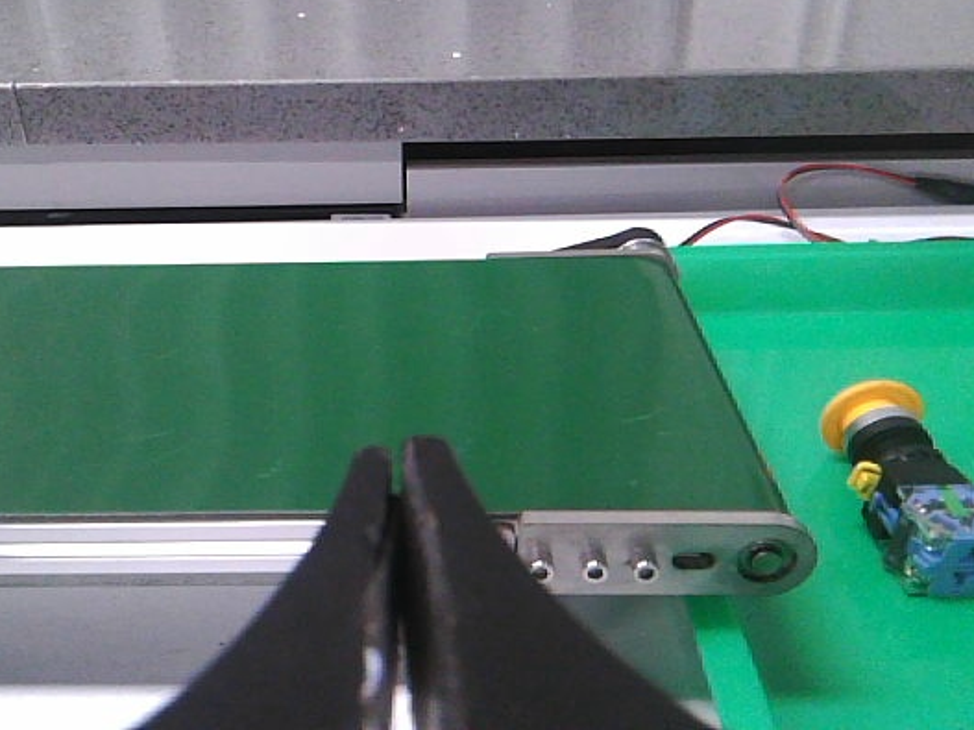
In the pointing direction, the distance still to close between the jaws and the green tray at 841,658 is 13.2 centimetres.
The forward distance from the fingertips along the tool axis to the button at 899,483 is 17.5 centimetres.
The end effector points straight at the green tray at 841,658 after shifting 13.9 centimetres to the right and 14.8 centimetres down.
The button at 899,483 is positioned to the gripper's right.
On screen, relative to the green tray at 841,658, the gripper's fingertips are higher.
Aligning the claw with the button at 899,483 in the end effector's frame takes 17.1 centimetres to the right and 11.1 centimetres down.
